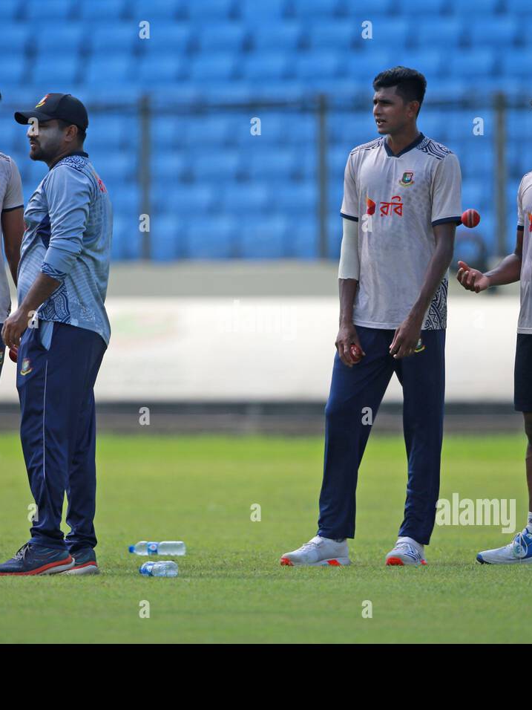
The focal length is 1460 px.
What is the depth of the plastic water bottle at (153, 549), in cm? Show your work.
Edge pixels: (128, 548), (186, 548)
True size ≈ 26.1 cm
Apparent size = 186 − 128 = 58 px
Distance = focal length × true size ÷ apparent size = 1460 × 26.1 ÷ 58 = 657.0 cm
